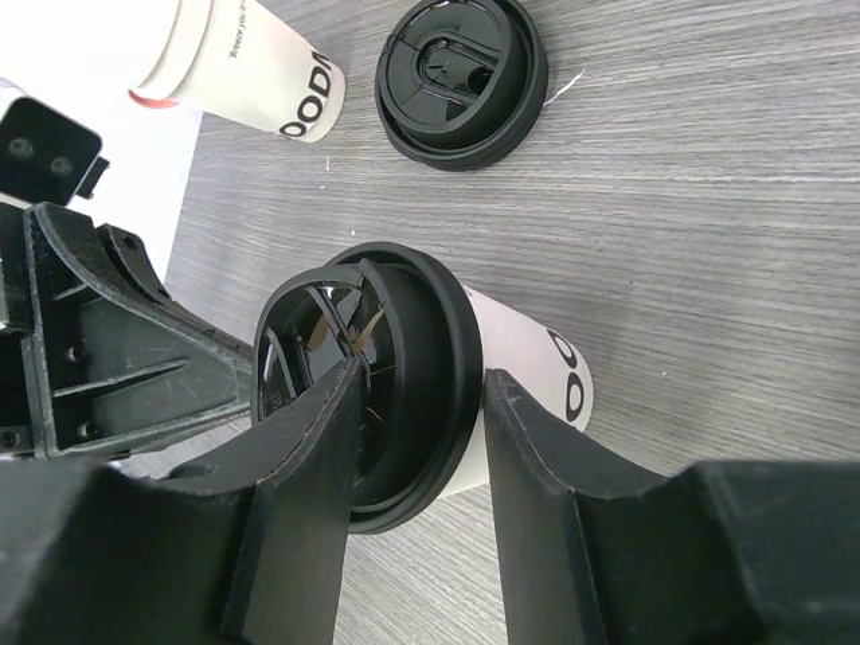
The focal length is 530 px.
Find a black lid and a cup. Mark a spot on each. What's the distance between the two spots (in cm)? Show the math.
Black lid: at (464, 70), depth ≈ 25.4 cm
Cup: at (383, 305), depth ≈ 14.2 cm
Difference in the image plane ≈ 12.1 cm
Depth difference = 25.4 - 14.2 = 11.2 cm
Straight-line distance = √(difference in the image plane² + depth difference²) = √(12.1² + 11.2²) = 16.5 cm
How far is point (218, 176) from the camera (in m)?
0.495
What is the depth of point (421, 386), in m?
0.137
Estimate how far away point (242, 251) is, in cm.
44.5
